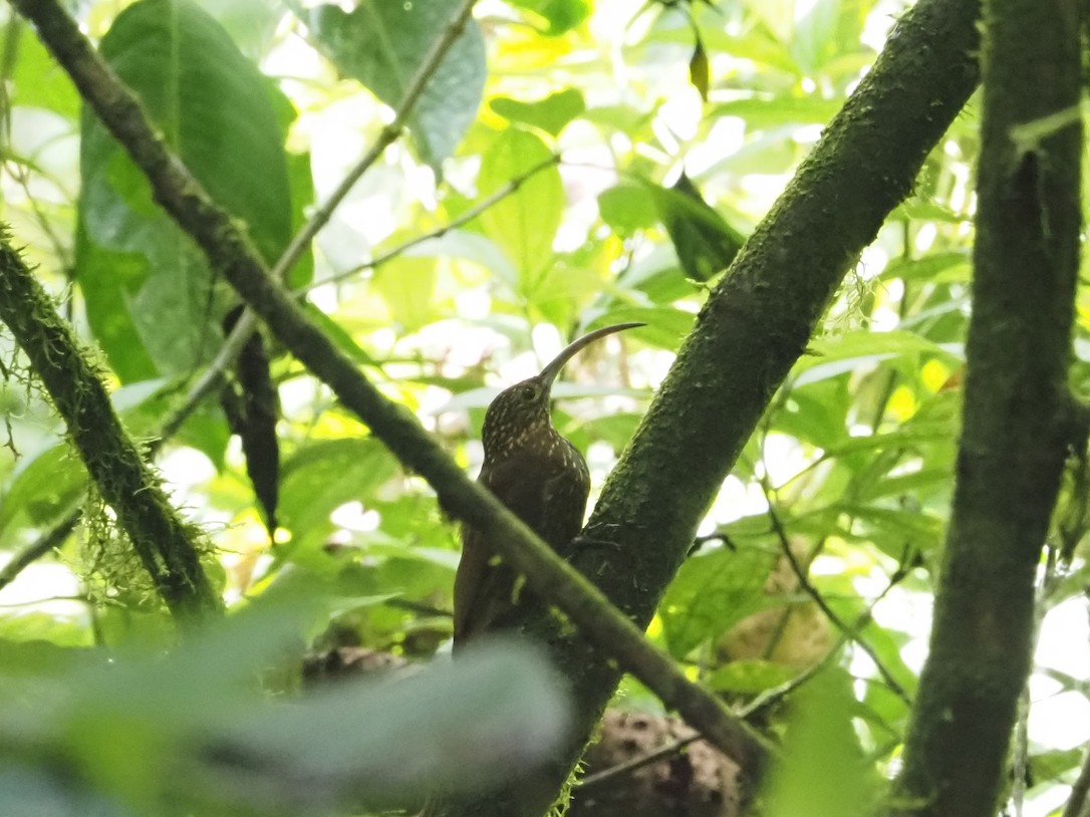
Q1. Estimate the distance from the camera to the brown bird located at 524,492. Use inches. Leave out the unit.
A1. 31.1

Q2. Tell me the distance between the brown bird located at 524,492 and the surface at 180,30. Use inches. Leave out the unit.
A2. 9.9

Q3. the depth at the surface at 705,618? Use inches. Leave out the unit.
A3. 28.3

Q4. For the surface at 180,30 and the surface at 330,465, whose distance to the camera is larger?
A4. surface at 330,465

